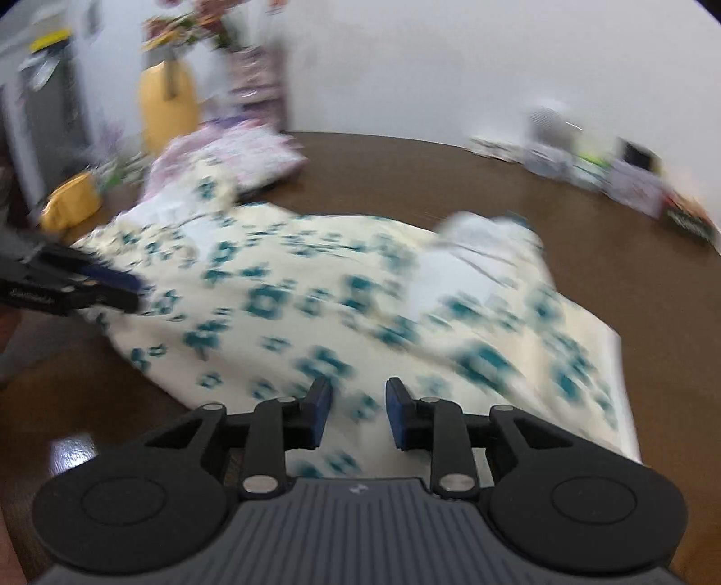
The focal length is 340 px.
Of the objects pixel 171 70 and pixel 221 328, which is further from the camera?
pixel 171 70

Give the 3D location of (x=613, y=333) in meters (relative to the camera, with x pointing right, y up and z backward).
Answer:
(0.157, -0.017, -0.167)

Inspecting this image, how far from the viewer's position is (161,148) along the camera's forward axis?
56.5cm

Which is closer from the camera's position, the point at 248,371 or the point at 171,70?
the point at 248,371

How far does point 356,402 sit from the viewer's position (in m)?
0.155

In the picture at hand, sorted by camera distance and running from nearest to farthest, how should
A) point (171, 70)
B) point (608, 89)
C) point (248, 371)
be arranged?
point (248, 371)
point (608, 89)
point (171, 70)

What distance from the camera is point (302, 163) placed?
441 mm

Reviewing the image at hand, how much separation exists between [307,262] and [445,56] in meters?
0.520

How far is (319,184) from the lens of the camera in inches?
16.58

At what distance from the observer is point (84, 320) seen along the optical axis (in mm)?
235

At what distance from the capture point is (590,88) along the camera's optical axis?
1.215 ft

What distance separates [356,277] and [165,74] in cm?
62.5

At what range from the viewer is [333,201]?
1.231 feet

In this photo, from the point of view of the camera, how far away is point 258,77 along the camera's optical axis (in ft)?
2.059

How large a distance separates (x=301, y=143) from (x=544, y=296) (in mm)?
595

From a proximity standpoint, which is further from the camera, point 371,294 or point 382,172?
point 382,172

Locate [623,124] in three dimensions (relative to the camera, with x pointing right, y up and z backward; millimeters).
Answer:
(431, 299, -368)

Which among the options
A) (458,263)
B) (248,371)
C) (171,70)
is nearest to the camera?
(248,371)

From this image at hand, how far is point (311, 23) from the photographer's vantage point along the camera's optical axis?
56.3 cm

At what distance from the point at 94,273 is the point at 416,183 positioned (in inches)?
14.58

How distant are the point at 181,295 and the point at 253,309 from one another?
71 millimetres

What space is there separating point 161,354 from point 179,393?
0.037 metres

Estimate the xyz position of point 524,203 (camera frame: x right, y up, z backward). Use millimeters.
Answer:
(200, 127, -367)
